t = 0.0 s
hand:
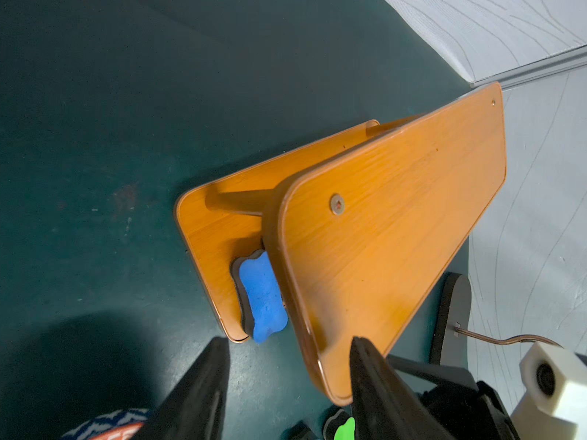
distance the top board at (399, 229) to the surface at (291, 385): 9 inches.
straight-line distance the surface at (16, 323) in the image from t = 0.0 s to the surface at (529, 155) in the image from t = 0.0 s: 32 inches.
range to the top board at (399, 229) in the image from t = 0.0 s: 5 inches.
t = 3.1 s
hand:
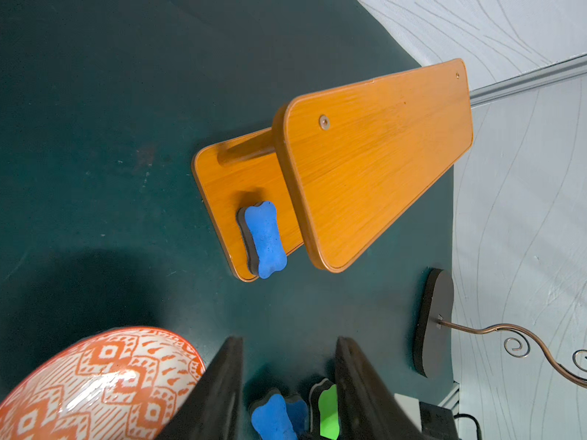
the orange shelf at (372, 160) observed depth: 6 inches.
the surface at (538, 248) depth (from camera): 22 inches.
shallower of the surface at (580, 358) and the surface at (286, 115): The surface at (286, 115).
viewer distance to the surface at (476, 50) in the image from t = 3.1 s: 20 inches.
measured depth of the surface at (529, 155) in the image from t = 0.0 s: 21 inches.
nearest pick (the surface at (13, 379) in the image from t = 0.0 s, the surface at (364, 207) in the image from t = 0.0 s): The surface at (364, 207) in the image from t = 0.0 s.
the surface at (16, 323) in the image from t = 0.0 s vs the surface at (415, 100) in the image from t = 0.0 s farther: The surface at (415, 100) in the image from t = 0.0 s.
